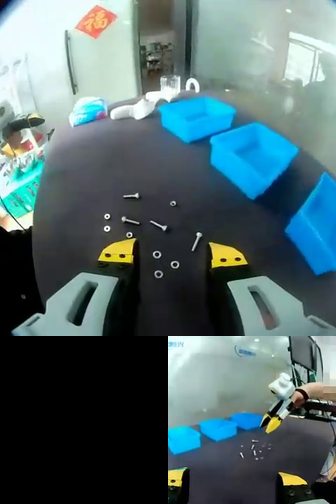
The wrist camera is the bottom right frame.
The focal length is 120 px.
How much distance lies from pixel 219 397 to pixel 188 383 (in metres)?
0.244

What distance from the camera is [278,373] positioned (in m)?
1.267

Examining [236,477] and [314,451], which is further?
[314,451]

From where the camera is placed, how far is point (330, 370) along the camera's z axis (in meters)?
2.576

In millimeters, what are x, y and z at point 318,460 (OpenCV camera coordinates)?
(203, 118, 304)

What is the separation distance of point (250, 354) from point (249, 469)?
95.5 centimetres

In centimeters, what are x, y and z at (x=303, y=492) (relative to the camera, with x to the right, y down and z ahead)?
(4.1, 5.4, 7.2)

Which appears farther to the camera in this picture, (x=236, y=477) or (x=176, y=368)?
(x=176, y=368)

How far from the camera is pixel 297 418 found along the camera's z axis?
2.675 feet

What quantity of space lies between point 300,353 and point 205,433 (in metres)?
0.950

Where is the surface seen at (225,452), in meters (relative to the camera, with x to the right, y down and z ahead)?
(-0.082, 0.104, 0.371)

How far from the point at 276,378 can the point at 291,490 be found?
1.308 metres

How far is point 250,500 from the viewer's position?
188mm

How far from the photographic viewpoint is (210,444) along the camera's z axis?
16.76 inches

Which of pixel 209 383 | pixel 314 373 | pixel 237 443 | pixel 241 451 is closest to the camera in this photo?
pixel 241 451

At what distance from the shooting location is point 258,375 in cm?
104.8

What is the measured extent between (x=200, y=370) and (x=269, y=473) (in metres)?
0.701

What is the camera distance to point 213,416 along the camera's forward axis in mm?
798

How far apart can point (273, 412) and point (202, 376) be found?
525mm

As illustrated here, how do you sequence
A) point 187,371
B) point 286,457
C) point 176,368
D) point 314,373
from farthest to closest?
point 314,373 → point 187,371 → point 176,368 → point 286,457

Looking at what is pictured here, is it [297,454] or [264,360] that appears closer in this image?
[297,454]

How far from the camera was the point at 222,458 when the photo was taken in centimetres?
33.2

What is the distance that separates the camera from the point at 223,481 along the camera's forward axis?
237mm
